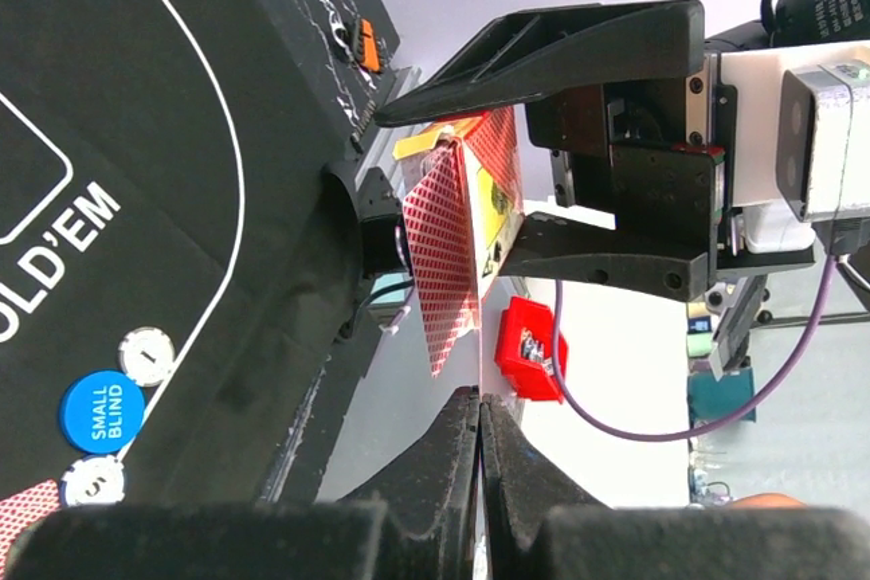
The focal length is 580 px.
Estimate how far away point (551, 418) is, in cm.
116.6
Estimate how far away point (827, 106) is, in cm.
16.7
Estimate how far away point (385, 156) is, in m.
0.689
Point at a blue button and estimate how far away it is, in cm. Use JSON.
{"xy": [104, 403], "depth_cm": 35.2}
